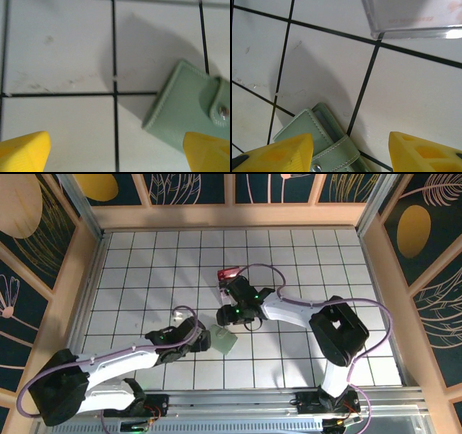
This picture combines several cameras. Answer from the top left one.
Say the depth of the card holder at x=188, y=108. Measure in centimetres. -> 12.5 centimetres
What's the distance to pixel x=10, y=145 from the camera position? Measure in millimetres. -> 71 millimetres
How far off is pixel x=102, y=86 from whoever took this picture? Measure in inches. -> 5.3 inches
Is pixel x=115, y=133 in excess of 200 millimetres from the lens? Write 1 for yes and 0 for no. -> 0
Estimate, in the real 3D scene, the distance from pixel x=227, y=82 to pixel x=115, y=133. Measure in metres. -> 0.113 metres
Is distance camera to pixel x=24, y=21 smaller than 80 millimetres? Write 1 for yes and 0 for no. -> 0
